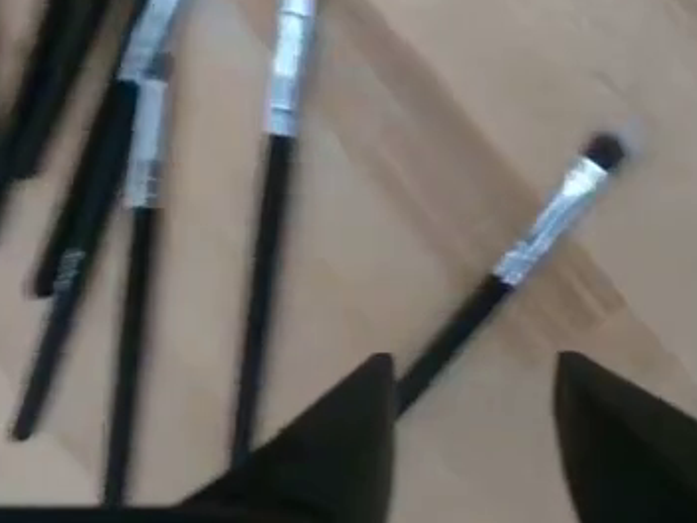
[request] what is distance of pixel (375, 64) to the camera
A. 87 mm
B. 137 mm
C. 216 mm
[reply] B. 137 mm
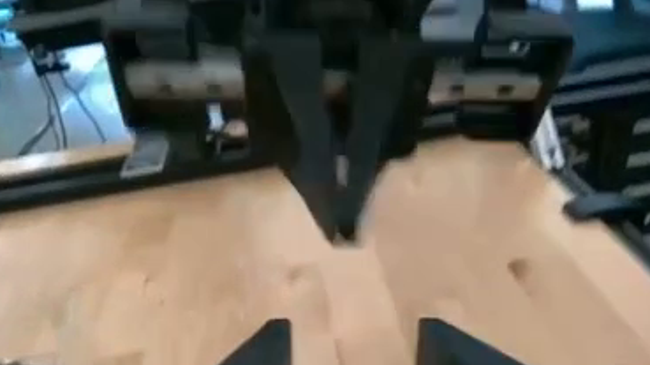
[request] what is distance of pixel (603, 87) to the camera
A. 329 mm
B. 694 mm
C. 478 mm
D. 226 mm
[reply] B. 694 mm
